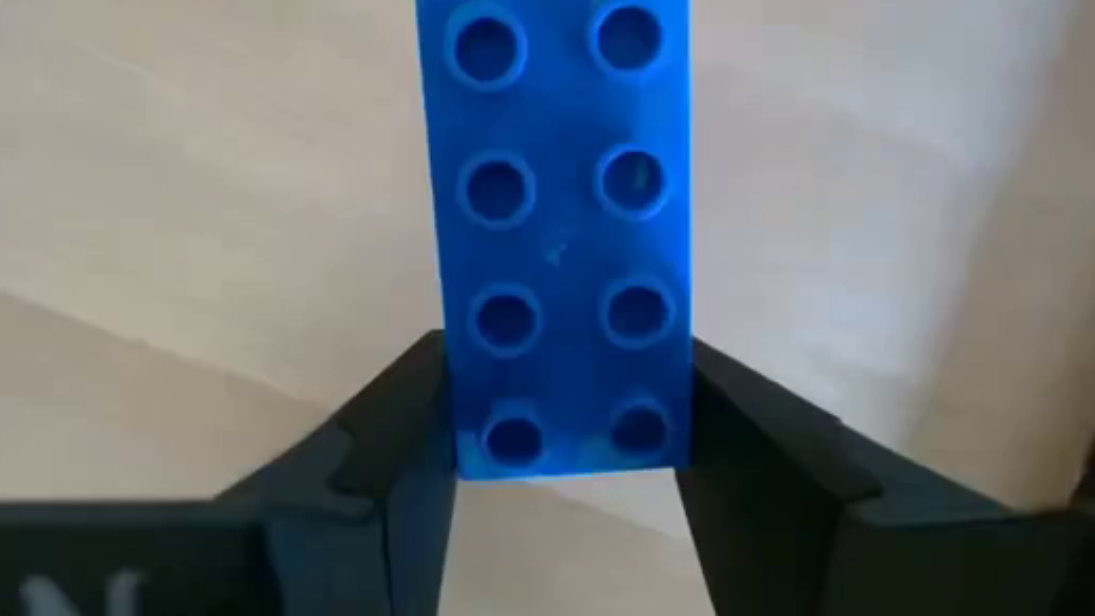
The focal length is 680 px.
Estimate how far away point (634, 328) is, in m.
0.085
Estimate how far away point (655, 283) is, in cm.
8.2
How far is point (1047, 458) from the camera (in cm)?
14.5
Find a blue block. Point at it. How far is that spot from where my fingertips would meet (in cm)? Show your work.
Where the fingertips would meet: pixel (554, 379), depth ≈ 10.9 cm
Blue block: pixel (555, 51), depth ≈ 7.9 cm
Forward = object depth - fingertip depth = 7.9 - 10.9 = -3.0 cm
Right of the fingertips ≈ -0.3 cm
Down from the fingertips ≈ -4.3 cm
Distance = √(forward² + right² + down²) = √((-3.0)² + (-0.3)² + (-4.3)²) = 5.3 cm
